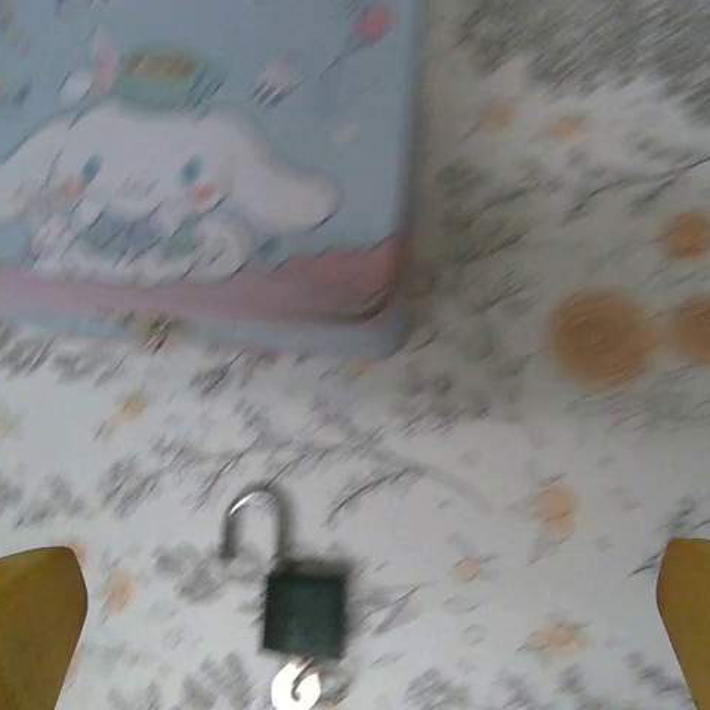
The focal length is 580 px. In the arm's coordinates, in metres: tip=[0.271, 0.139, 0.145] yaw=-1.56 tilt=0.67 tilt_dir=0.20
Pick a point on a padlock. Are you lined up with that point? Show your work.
Padlock: at (306, 590)
Spot straight below the gripper: (422, 522)
Gap right in the image ≈ -0.044 m
Gap up in the image ≈ -0.024 m
Image right, in the arm's axes = (cos(yaw), sin(yaw)) = (cos(-1.56), sin(-1.56)) = (0.011, -1.000)
Image up, in the arm's axes = (-sin(yaw), cos(yaw)) = (1.000, 0.011)
Move = gap right * image right + gap up * image up = -0.044 * (0.011, -1.000) + (-0.024) * (1.000, 0.011) = (-0.024, 0.044) m
Goal = tip + move = (0.271, 0.139) + (-0.024, 0.044) = (0.247, 0.183) m
Distance to move = sqrt((-0.024)^2 + 0.044^2) = 0.050 m
Lined up (within 0.02 m)? 0.050 >= 0.02, so no
